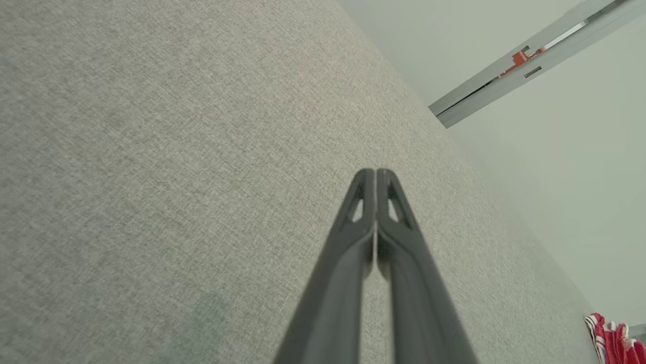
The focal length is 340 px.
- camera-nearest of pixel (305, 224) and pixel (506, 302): pixel (305, 224)
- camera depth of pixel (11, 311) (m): 0.12
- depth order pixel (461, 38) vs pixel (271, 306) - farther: pixel (461, 38)
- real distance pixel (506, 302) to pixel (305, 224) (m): 0.25
